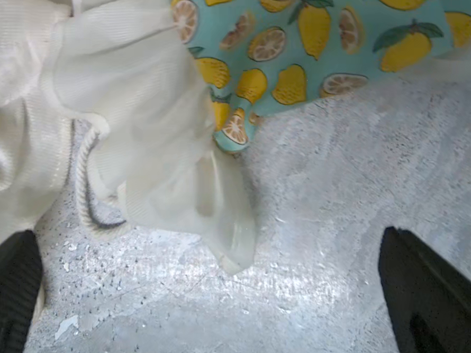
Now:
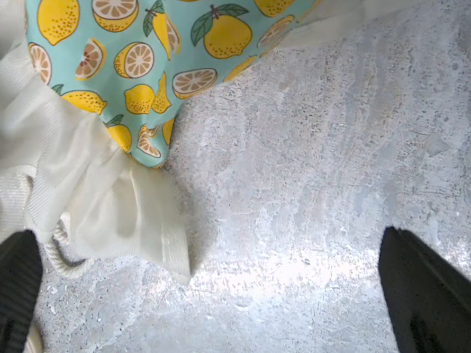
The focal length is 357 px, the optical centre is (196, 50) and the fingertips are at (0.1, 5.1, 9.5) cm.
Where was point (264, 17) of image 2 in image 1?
[450, 46]
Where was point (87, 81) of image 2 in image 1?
[226, 52]
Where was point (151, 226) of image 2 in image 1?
[229, 211]
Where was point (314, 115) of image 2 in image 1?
[406, 145]
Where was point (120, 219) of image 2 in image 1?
[199, 196]
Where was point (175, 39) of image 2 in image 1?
[354, 40]
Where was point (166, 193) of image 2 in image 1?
[238, 181]
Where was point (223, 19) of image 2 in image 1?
[416, 36]
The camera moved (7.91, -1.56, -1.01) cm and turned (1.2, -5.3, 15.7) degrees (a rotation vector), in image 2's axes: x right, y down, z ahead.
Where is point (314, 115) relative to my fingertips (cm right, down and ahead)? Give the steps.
In image 1: (406, 145)
Lens distortion: small
Corrected for the turn = (406, 145) rotated by (-1.2, 5.3, -15.7) degrees = (475, 90)
Disparity in x = 475 − 314 = 161 px
Pixels from centre = 475 − 196 = 279 px
Depth = (focal length × move right − pixels from centre × move ahead) / disparity = (357 × 7.91 − 279 × (-1.01)) / 161 = (2823.87 − (-281.79)) / 161 = 3105.66 / 161 = 19.3 cm
Right of the camera ≈ 6.4 cm
Down from the camera ≈ 3.3 cm
Offset = (right, down, depth) − fingertips = (6.4, 3.3, 19.3) − (0.1, 5.1, 9.5) = (6.3, -1.8, 9.8) cm
Between the fingers? no
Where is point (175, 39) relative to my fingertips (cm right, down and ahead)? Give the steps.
In image 1: (354, 40)
Lens distortion: small
Corrected for the turn = (354, 40) rotated by (-1.2, 5.3, -15.7) degrees = (386, -2)
Disparity in x = 386 − 175 = 211 px
Pixels from centre = 386 − 196 = 190 px
Depth = (focal length × move right − pixels from centre × move ahead) / disparity = (357 × 7.91 − 190 × (-1.01)) / 211 = (2823.87 − (-191.9)) / 211 = 3015.77 / 211 = 14.3 cm
Right of the camera = (x − centre x) × depth / focal length = (175 − 196) × 14.3 / 357 = -0.8 cm
Down from the camera = (y − centre y) × depth / focal length = (39 − 50) × 14.3 / 357 = -0.4 cm
Offset = (right, down, depth) − fingertips = (-0.8, -0.4, 14.3) − (0.1, 5.1, 9.5) = (-0.9, -5.5, 4.8) cm
Between the fingers? no
